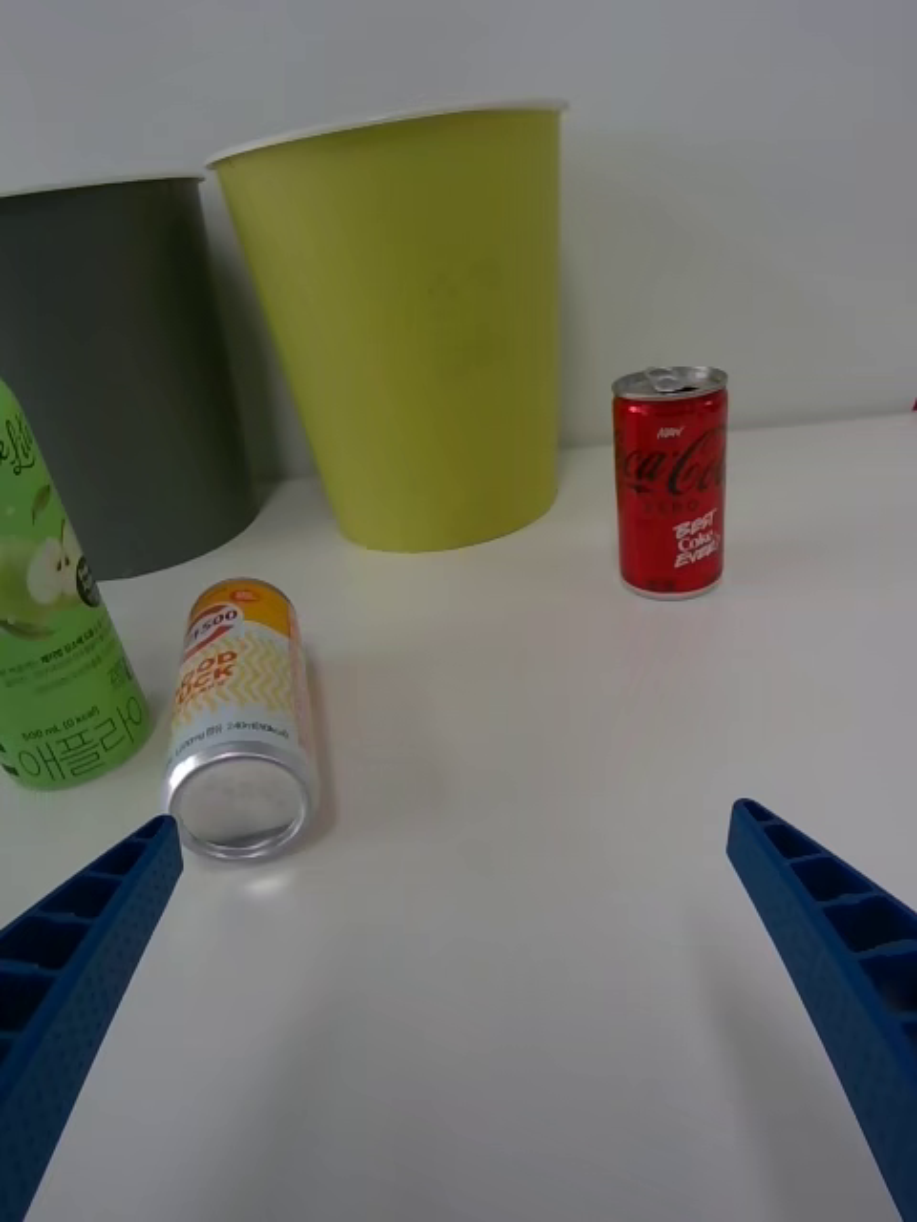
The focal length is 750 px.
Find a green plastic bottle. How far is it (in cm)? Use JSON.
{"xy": [54, 611], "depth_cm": 28.8}
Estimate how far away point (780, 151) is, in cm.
49.6
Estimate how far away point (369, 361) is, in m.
0.41
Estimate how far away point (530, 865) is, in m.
0.25
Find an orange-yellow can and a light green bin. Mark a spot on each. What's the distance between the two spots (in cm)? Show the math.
Orange-yellow can: at (241, 718), depth ≈ 25.3 cm
Light green bin: at (411, 323), depth ≈ 39.7 cm
Gap across the image ≈ 19.6 cm
Depth gap = 39.7 - 25.3 = 14.4 cm
Straight-line distance = √(gap across the image² + depth gap²) = √(19.6² + 14.4²) = 24.3 cm
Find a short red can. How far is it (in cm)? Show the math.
Position in the image: (671, 484)
Opposite edges: (669, 369), (669, 594)
Apparent span = 594 - 369 = 225 px
Physical span ≈ 10.9 cm
Distance from the camera = focal length · physical span / apparent span = 750 · 10.9 / 225 = 36.3 cm
